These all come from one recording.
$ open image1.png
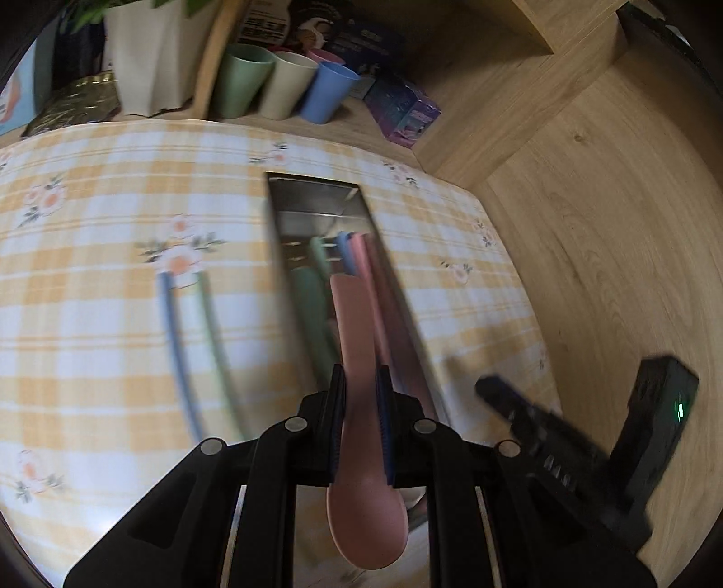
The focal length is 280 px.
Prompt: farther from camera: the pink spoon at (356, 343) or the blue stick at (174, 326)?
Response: That would be the blue stick.

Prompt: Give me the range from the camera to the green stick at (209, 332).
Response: About 168mm.

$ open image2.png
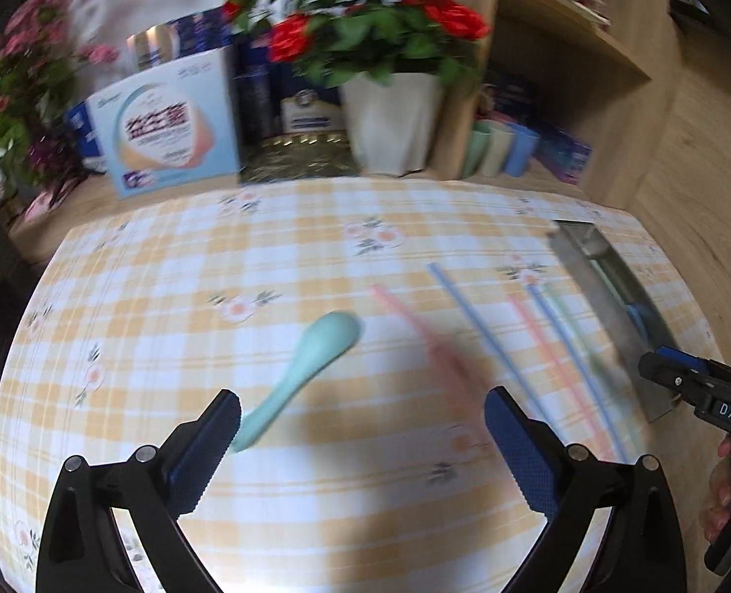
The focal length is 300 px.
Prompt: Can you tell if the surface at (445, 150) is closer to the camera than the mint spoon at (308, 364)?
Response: no

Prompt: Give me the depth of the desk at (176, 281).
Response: I'd say 272mm.

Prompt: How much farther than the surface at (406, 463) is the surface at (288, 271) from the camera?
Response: Around 106mm, I think.

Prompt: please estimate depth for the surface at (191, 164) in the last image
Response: That's 434mm.

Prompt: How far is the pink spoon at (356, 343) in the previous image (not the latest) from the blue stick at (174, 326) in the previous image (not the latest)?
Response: roughly 127mm

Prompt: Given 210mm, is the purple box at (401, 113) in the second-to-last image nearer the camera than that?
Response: no

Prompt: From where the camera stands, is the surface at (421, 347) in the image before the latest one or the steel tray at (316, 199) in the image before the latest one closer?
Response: The surface at (421, 347) in the image before the latest one is closer to the camera.

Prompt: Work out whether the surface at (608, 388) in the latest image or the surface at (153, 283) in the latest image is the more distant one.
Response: the surface at (153, 283) in the latest image

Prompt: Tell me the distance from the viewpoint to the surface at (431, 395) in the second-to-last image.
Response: About 190mm.

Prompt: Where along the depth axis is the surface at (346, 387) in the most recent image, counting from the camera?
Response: The surface at (346, 387) in the most recent image sits about 218mm away.

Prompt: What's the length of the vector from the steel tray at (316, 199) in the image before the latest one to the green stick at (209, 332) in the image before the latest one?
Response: roughly 153mm

